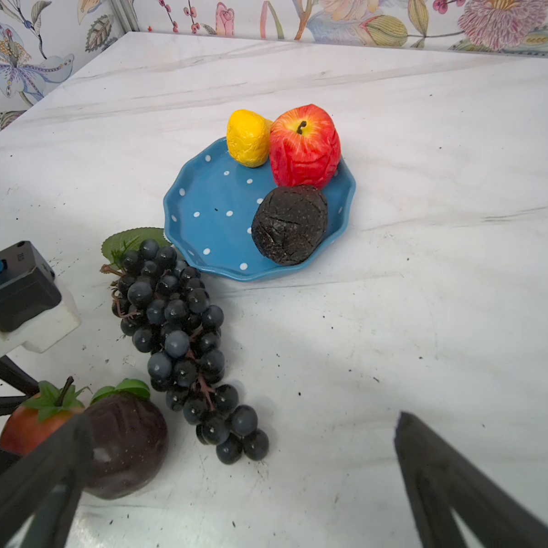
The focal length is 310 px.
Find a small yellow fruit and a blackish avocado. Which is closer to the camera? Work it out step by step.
Small yellow fruit: at (247, 137), depth ≈ 31.6 cm
Blackish avocado: at (289, 226), depth ≈ 23.9 cm
Comparison: 23.9 < 31.6
Closer to the camera: blackish avocado
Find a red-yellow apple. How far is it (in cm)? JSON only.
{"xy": [305, 148], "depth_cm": 27.0}
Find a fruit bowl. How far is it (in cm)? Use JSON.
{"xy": [213, 208], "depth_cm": 33.5}
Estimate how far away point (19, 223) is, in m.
0.405
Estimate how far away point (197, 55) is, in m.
0.564
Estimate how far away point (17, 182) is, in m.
0.457
